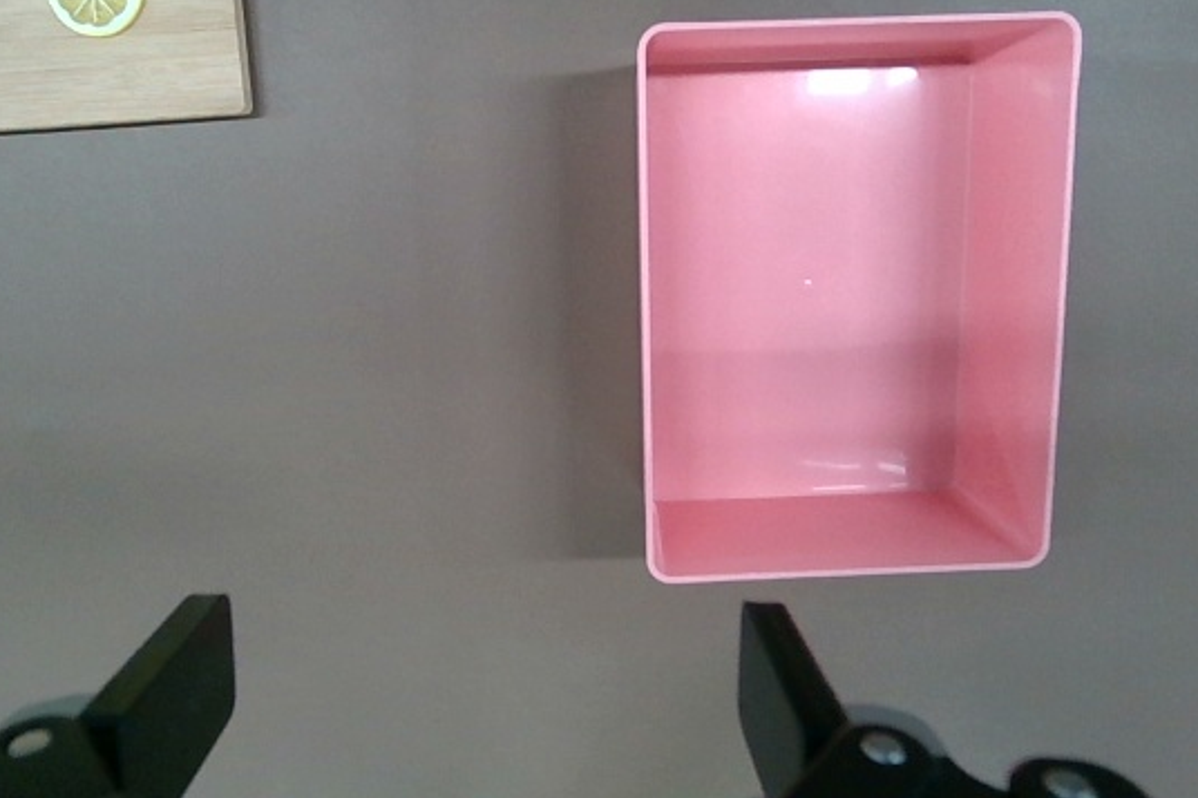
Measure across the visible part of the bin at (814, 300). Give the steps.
Real span ≈ 25.4 cm
Edges: (641, 302), (1066, 294)
Span in pixels = sqrt((1066 - 641)^2 + (302 - 294)^2) = 425 px
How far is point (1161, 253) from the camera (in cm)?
58.4
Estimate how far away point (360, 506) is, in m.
0.61
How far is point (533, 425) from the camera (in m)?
0.60
